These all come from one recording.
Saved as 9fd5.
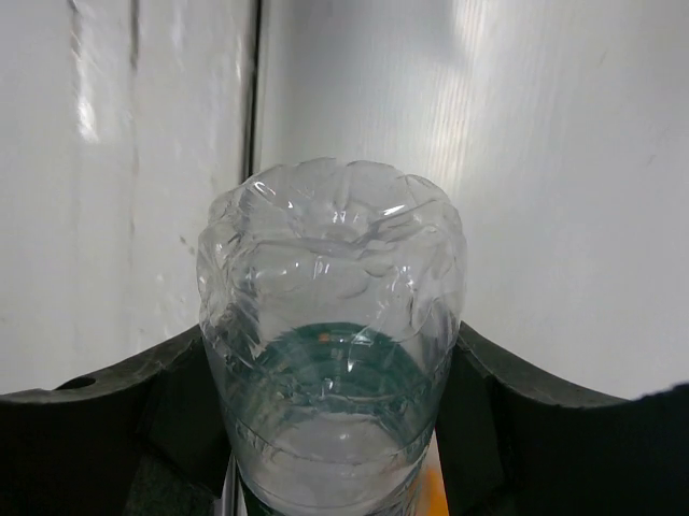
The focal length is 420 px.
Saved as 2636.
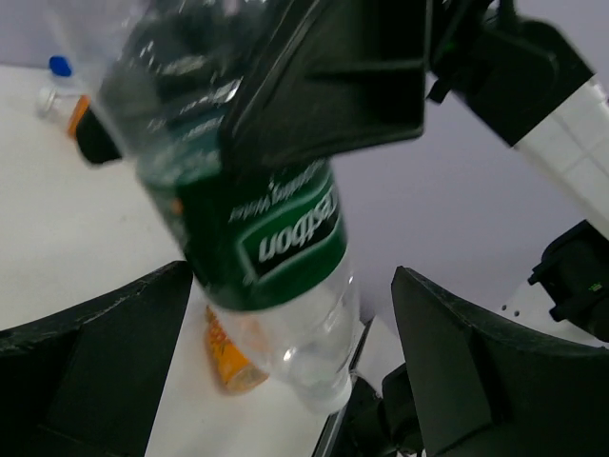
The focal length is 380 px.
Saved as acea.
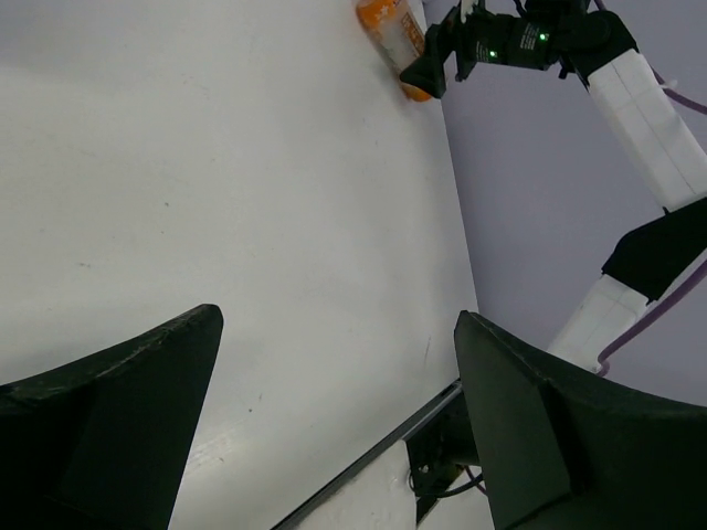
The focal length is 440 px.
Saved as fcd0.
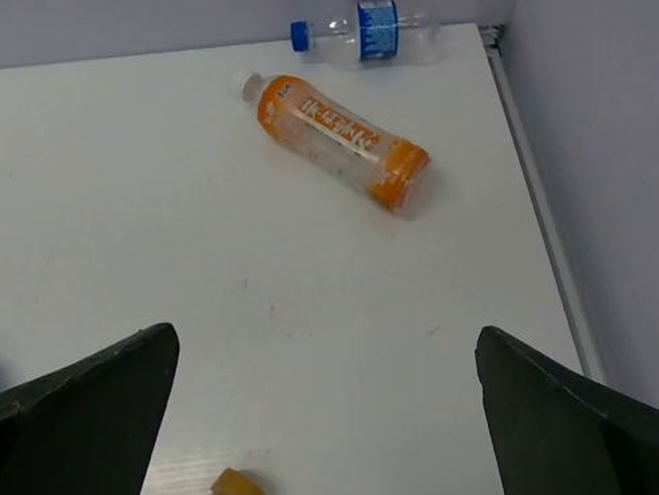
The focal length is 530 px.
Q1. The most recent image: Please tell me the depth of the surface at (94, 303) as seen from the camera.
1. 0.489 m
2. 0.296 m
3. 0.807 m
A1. 1.

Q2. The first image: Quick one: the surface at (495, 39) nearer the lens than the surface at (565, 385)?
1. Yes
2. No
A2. 2.

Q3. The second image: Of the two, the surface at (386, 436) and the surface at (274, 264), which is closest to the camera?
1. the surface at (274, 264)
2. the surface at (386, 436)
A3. 1.

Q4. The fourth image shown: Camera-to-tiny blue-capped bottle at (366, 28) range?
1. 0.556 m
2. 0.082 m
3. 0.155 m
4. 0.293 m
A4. 1.

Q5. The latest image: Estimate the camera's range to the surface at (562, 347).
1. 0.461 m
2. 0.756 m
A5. 1.

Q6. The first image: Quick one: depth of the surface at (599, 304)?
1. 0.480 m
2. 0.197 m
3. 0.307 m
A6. 3.

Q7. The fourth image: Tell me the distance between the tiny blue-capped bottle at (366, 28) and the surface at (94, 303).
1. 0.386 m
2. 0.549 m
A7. 1.

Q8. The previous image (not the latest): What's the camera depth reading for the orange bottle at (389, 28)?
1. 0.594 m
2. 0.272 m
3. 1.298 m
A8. 1.

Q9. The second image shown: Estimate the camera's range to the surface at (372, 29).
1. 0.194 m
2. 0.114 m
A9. 2.

